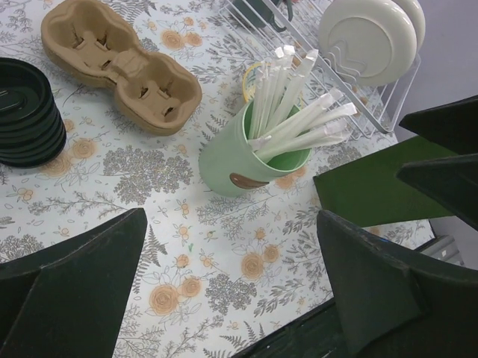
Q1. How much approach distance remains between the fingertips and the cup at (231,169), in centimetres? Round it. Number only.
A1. 18

